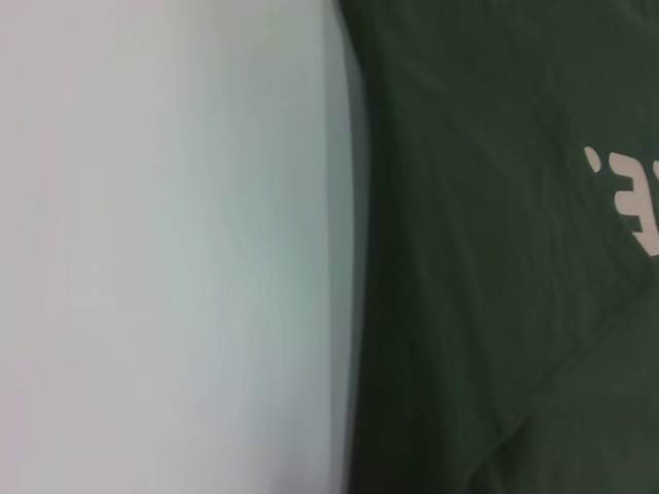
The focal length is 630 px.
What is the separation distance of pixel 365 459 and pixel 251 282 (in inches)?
2.59

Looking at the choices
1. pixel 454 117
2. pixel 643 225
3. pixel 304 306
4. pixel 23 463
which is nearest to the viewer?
pixel 23 463

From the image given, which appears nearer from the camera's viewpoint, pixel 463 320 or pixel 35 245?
pixel 35 245

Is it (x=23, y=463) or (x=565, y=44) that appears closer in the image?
(x=23, y=463)

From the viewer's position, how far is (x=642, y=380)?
0.269m

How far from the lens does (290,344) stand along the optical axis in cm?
19.2

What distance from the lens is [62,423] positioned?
153 millimetres

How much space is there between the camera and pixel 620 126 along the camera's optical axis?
32.1 cm

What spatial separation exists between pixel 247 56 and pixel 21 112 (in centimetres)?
7.4

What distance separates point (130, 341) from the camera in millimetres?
166

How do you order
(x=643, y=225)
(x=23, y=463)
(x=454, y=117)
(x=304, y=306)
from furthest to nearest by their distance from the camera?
(x=643, y=225), (x=454, y=117), (x=304, y=306), (x=23, y=463)

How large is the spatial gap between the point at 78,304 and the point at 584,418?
187 mm

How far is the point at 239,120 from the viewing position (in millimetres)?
201

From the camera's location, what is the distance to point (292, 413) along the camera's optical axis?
0.614 feet

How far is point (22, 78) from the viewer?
16.8cm

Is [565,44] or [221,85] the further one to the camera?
[565,44]

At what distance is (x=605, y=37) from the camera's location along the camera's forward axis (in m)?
0.335

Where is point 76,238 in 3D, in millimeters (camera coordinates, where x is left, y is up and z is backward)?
(64, 3, -165)

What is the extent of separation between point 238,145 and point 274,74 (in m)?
0.031

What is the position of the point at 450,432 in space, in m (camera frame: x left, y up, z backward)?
(-0.043, -0.061, -0.211)

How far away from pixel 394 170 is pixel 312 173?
33 mm

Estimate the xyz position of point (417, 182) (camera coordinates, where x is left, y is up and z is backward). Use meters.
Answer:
(-0.035, 0.025, -0.227)

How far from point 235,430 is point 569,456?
0.131 metres
